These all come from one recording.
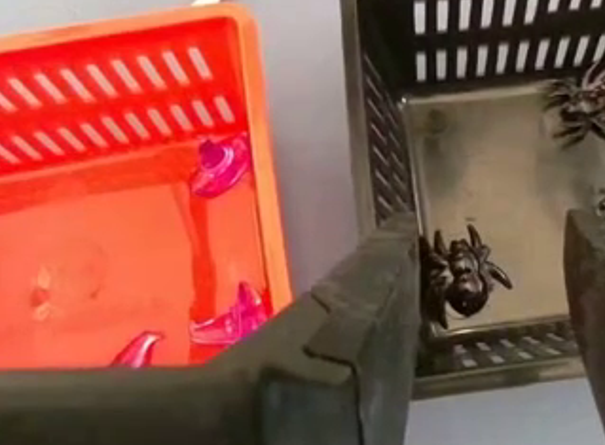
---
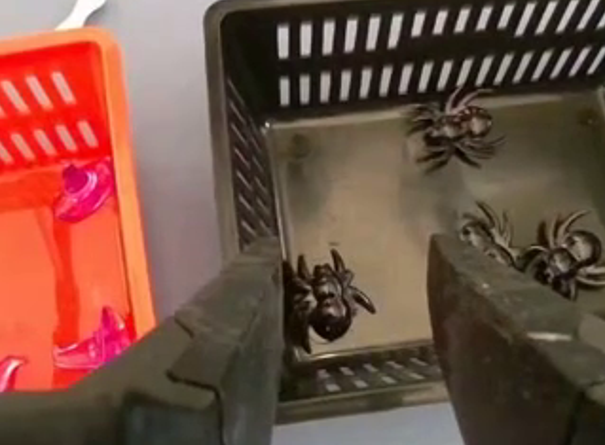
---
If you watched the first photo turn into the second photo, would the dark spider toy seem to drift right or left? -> left
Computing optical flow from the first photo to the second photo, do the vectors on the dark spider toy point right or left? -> left
